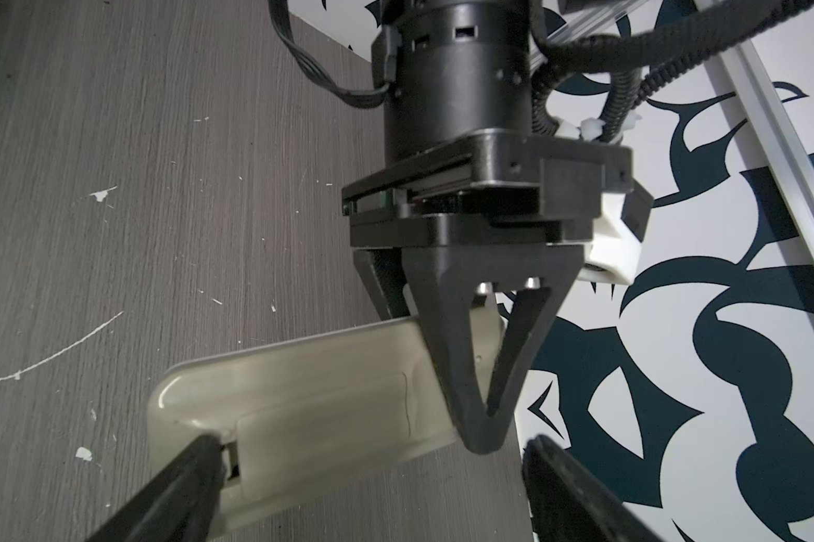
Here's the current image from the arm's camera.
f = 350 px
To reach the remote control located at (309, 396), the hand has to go left.
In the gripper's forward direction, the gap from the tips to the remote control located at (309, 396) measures 0.018 m.
